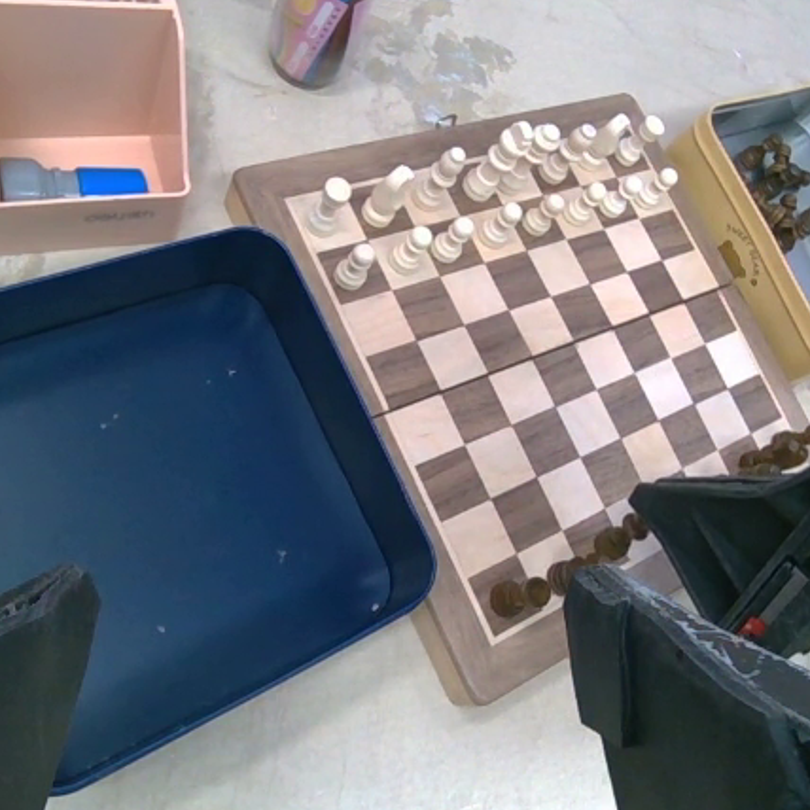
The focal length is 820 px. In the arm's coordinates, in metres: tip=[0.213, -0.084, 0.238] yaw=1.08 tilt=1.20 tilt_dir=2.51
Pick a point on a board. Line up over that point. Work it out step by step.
Board: pixel (563, 366)
Spot straight below the gripper: (176, 672)
Error right in the image ≈ 0.187 m
Error up in the image ≈ 0.165 m
Image right, in the arm's axes = (cos(yaw), sin(yaw)) = (cos(1.08), sin(1.08)) = (0.471, 0.882)
Image up, in the arm's axes = (-sin(yaw), cos(yaw)) = (-0.882, 0.471)
Move = error right × image right + error up × image up = 0.187 × (0.471, 0.882) + 0.165 × (-0.882, 0.471) = (-0.057, 0.243) m
Target = tip + move = (0.213, -0.084) + (-0.057, 0.243) = (0.156, 0.159) m
Distance to move = √((-0.057)² + 0.243²) = 0.250 m
Lined up to begin with (within 0.02 m)? 0.250 ≥ 0.02, so no
